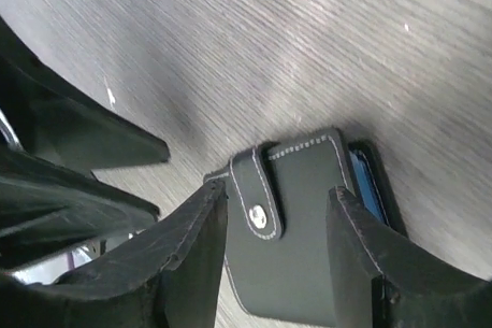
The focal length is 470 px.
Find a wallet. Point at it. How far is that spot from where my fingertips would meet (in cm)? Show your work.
Where the fingertips would meet: at (275, 188), depth ≈ 14.9 cm
Wallet: at (280, 176), depth ≈ 18.5 cm
Forward = object depth - fingertip depth = 18.5 - 14.9 = 3.6 cm
Right of the fingertips ≈ 0.1 cm
Down from the fingertips ≈ -0.1 cm
Distance = √(forward² + right² + down²) = √(3.6² + 0.1² + (-0.1)²) = 3.6 cm
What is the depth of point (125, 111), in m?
0.314
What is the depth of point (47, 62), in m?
0.403
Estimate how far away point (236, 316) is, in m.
0.278
